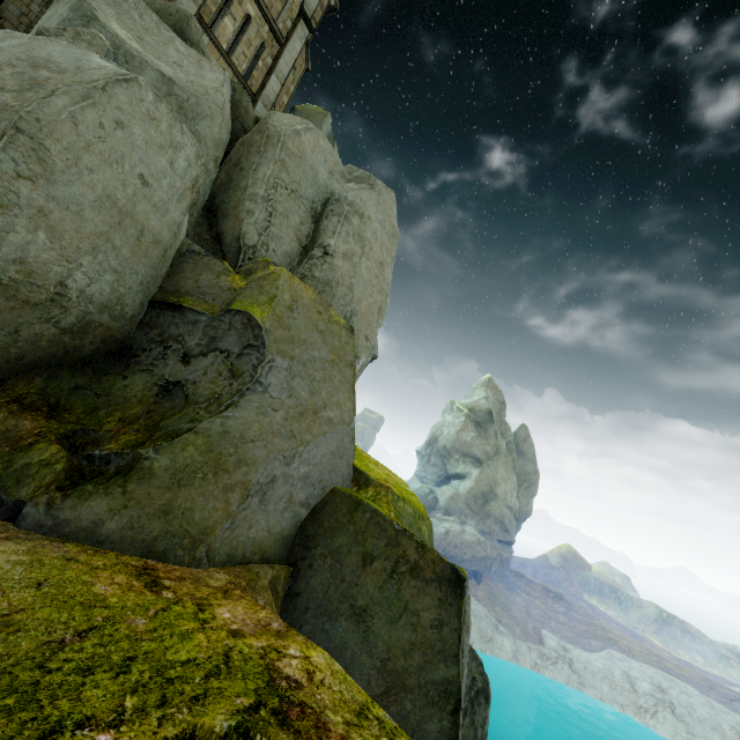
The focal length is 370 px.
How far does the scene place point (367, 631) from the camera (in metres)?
6.67

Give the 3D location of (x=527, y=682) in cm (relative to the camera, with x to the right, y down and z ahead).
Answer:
(1377, 2729, 3228)

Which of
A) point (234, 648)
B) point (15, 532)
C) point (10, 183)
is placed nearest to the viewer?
point (234, 648)

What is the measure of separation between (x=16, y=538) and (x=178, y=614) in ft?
7.98

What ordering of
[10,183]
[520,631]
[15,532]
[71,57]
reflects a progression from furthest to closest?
1. [520,631]
2. [71,57]
3. [10,183]
4. [15,532]

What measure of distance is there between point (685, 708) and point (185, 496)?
47.9 meters

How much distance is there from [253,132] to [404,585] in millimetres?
14398

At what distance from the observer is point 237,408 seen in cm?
734

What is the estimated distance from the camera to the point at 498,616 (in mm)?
38062

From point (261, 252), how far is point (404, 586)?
10344 millimetres

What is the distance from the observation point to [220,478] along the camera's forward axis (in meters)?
6.57

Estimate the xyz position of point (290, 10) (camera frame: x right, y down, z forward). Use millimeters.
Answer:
(-3867, -17526, 18062)

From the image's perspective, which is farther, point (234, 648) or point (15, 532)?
point (15, 532)

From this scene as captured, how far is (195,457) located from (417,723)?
18.8ft

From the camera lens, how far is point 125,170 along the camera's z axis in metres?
6.80

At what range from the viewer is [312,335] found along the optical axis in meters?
9.21

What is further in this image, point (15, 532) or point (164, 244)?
point (164, 244)

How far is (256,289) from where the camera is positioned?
8.82m

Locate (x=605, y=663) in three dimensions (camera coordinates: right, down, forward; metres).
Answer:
(22.66, 28.22, 35.62)

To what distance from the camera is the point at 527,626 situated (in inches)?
1505

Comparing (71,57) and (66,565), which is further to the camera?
(71,57)

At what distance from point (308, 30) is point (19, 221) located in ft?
64.5

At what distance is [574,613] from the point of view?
46531mm
